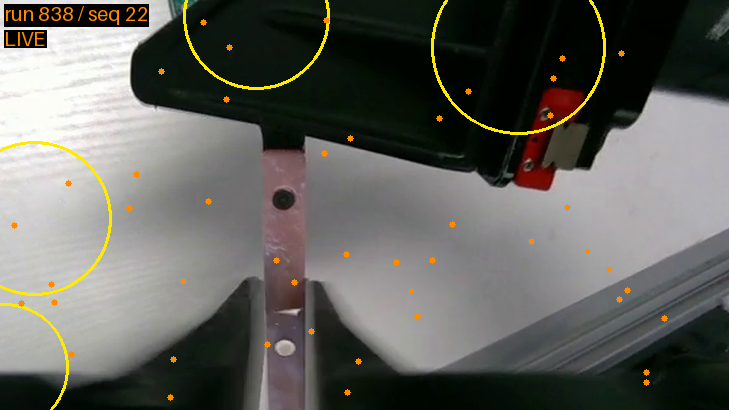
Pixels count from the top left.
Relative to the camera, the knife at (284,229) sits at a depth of 0.13 metres.
